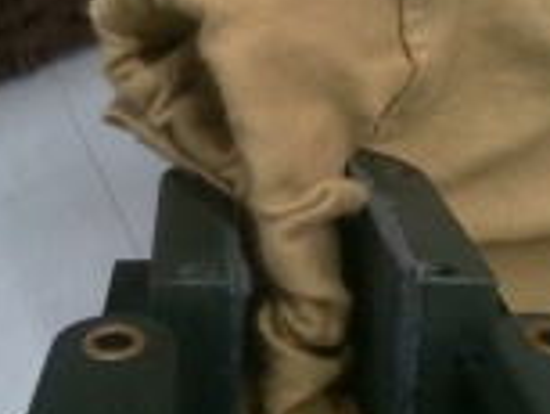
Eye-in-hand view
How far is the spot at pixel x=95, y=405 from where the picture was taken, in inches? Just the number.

2.4

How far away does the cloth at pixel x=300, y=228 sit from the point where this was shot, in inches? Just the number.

3.5

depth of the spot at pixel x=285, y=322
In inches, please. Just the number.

3.5

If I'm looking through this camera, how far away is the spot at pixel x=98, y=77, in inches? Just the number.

11.3

